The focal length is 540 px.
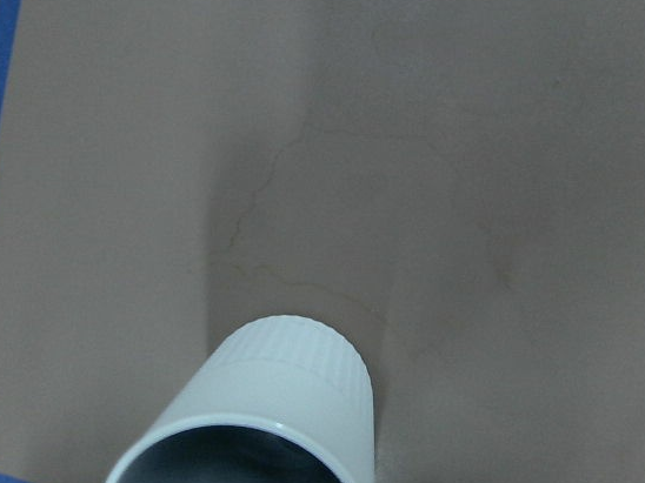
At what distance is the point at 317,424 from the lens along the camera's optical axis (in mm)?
162

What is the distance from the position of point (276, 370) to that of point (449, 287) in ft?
0.297

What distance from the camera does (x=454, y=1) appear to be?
0.706ft

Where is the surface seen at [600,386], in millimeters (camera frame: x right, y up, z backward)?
(124, -64, -239)

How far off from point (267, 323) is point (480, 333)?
0.094 m

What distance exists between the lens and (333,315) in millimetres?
245

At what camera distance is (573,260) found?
0.230m

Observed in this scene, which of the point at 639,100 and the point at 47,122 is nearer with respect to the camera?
the point at 639,100

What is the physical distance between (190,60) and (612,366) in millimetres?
226

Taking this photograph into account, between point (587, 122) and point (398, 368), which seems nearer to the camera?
point (587, 122)

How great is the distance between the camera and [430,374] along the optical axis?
246mm

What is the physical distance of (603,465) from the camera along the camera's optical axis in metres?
0.246

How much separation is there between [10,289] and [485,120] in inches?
8.91

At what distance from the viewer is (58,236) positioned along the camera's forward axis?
250mm

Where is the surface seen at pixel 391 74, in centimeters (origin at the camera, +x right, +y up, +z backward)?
(2.9, 6.9, -22.3)

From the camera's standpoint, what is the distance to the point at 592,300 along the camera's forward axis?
0.232 metres

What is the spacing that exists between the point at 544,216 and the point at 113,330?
19.9 centimetres

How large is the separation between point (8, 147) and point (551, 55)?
235 millimetres

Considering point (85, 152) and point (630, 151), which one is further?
point (85, 152)

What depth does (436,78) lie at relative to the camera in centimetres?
22.1

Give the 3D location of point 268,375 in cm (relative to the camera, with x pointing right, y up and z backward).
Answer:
(-1.8, -4.4, -18.2)
